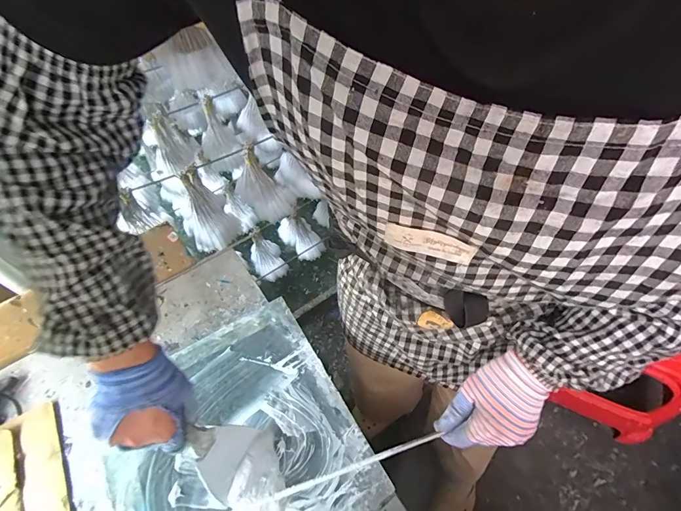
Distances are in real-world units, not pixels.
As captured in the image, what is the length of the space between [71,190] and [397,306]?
1.124 feet

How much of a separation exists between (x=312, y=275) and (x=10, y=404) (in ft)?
3.323

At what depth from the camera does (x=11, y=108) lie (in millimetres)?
241

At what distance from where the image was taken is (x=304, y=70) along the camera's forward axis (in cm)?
19.1

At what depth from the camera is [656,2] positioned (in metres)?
0.133

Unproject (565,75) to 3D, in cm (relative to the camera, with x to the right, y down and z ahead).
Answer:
(9.8, -7.9, 15.9)

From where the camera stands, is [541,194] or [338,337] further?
[338,337]

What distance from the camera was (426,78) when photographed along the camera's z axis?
0.182 m

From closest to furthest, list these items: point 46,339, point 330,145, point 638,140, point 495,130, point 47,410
1. point 638,140
2. point 495,130
3. point 330,145
4. point 46,339
5. point 47,410

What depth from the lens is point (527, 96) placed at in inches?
6.74

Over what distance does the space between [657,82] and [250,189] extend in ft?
2.980

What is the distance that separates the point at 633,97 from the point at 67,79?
328 millimetres

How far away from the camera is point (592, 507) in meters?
1.004

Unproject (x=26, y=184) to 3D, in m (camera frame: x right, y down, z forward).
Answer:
(-0.240, -0.054, 0.278)

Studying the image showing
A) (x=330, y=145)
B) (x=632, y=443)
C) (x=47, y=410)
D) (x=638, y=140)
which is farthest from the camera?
(x=632, y=443)

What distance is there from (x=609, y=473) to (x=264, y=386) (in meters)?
1.099

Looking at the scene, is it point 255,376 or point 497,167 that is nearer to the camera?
point 497,167

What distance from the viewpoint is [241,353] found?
0.602 meters

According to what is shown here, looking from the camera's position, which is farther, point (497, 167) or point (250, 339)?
point (250, 339)

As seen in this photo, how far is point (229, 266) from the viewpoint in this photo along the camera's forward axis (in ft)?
2.326

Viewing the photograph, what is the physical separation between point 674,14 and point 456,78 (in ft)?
0.261

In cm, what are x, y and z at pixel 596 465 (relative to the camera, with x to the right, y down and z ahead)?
(74.4, 61.1, 105.8)

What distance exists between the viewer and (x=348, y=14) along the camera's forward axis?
17.1cm
